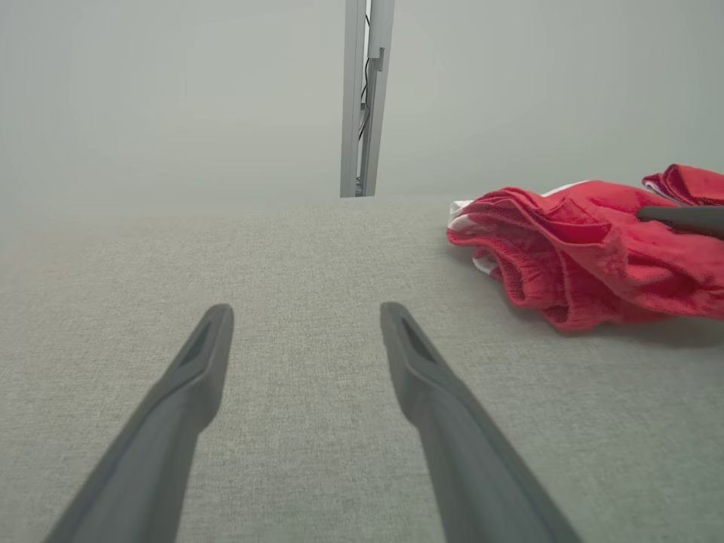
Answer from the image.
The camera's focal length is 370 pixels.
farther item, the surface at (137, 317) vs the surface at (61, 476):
the surface at (137, 317)
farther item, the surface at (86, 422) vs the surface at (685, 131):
the surface at (685, 131)
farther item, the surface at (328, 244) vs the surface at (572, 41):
the surface at (572, 41)
